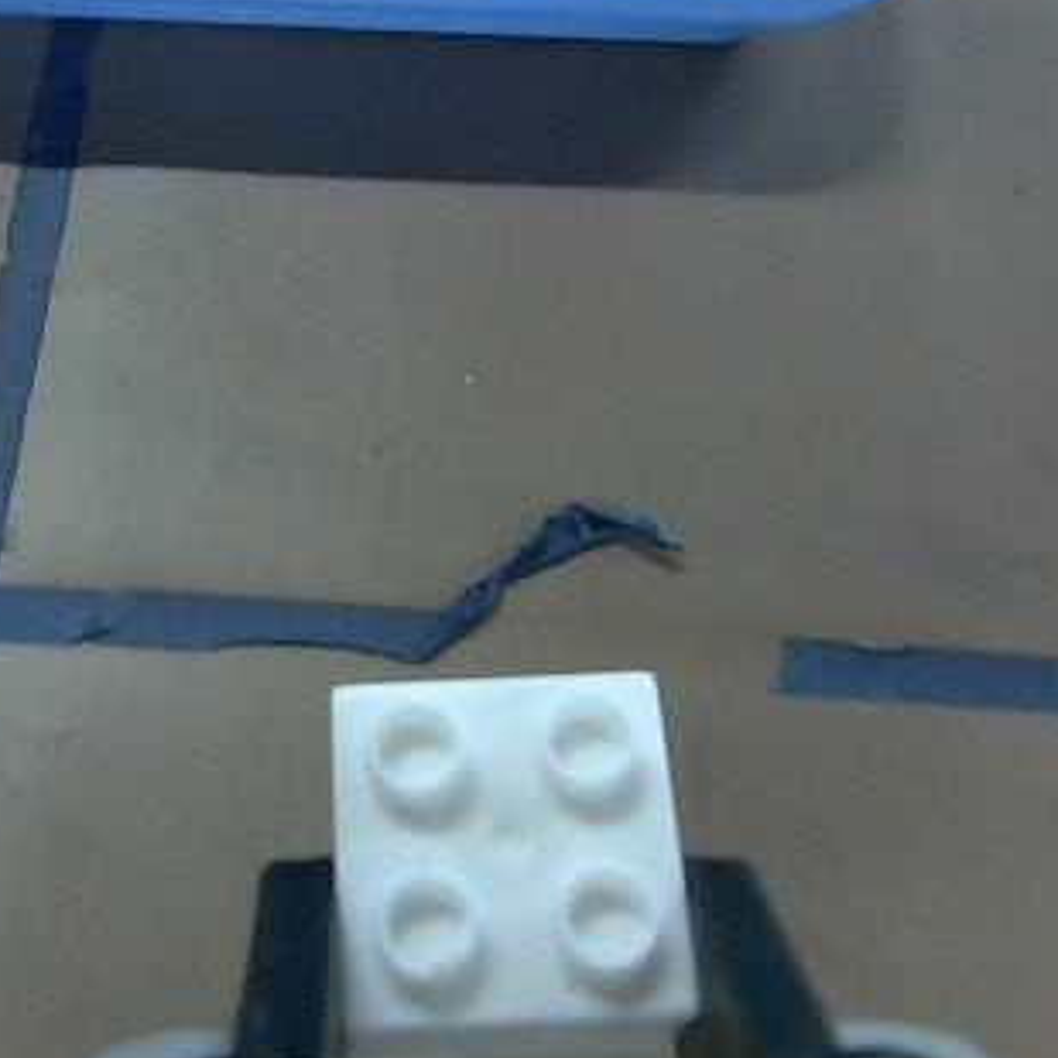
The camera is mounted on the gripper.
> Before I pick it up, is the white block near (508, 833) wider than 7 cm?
no
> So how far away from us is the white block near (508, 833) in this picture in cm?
I'd estimate 14.3 cm.
